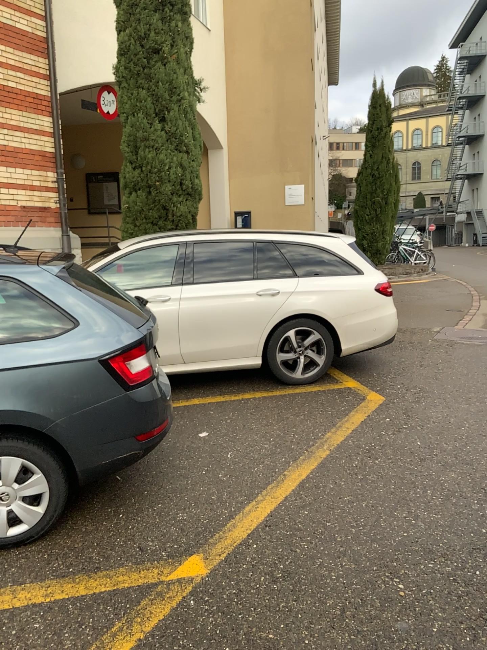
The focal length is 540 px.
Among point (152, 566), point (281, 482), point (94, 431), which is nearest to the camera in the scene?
point (152, 566)

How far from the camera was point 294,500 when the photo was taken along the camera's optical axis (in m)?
3.08

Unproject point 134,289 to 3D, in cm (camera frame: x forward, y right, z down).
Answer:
(477, -95, -25)

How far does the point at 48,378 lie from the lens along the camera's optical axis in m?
2.63

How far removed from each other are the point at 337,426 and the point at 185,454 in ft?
3.89

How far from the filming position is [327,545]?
2.64 metres

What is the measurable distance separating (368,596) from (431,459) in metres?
1.44

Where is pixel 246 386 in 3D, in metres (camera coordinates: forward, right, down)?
(5.00, 0.03, 0.63)

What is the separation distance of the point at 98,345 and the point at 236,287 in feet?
7.77

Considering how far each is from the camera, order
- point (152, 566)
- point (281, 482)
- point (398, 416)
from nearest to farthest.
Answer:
point (152, 566)
point (281, 482)
point (398, 416)

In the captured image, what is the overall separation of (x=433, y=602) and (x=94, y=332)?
1.97 m

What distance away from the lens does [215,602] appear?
2273 mm

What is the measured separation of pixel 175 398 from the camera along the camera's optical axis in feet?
15.6

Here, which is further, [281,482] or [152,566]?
[281,482]

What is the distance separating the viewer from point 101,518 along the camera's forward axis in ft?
9.59

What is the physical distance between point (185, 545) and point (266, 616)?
61 cm

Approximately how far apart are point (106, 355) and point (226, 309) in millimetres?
2221

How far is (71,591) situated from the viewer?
233 centimetres

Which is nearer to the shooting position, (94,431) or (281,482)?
(94,431)

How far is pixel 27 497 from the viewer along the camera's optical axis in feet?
8.84

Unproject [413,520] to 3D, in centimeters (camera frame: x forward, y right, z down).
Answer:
(284, 89, 106)

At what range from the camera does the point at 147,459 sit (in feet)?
11.8
